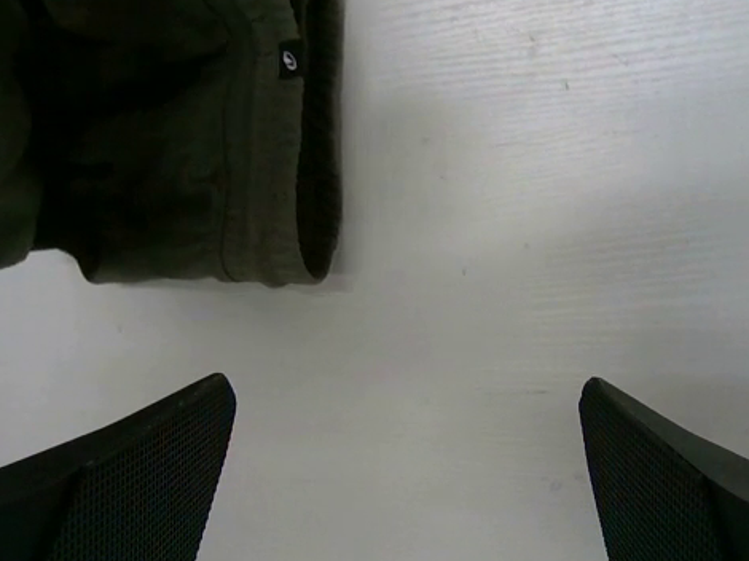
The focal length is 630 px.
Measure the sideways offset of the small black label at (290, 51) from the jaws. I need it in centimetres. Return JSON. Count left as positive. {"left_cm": 6.4}
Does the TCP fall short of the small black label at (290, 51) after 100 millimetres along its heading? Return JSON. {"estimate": true}
